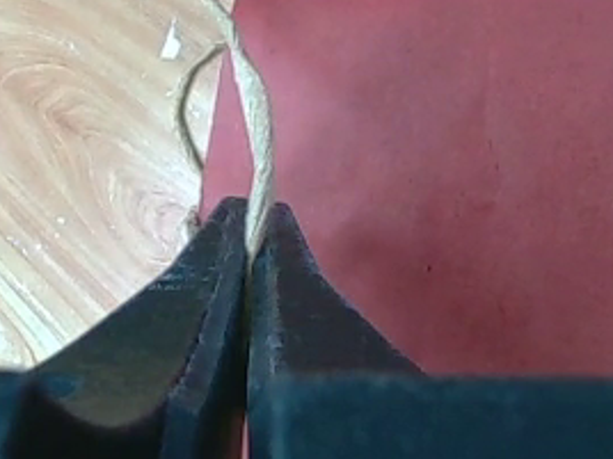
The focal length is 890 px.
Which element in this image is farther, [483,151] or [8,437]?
[483,151]

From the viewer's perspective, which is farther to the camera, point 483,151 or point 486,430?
point 483,151

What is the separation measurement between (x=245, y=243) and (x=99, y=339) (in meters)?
0.04

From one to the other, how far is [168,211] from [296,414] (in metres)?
0.33

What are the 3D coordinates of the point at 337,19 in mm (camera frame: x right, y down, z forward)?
(7, -44, 184)

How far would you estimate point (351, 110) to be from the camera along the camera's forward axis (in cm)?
18.3

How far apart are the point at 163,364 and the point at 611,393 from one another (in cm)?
5.3

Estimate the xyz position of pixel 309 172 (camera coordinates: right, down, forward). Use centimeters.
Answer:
(0.1, -1.2, 18.3)

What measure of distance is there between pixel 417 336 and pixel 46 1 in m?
0.28

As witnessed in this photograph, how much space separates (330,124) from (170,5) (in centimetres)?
20.8

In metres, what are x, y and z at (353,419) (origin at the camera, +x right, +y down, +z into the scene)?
(0.002, 0.007, 0.033)

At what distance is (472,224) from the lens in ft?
0.59

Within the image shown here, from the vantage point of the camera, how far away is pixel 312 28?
184mm

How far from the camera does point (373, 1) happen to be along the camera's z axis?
18.4 cm

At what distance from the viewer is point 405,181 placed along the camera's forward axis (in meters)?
0.18

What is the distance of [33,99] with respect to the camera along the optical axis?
0.38m

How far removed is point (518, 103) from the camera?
179 millimetres

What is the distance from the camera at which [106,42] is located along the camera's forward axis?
37.6 centimetres

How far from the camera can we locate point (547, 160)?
178mm
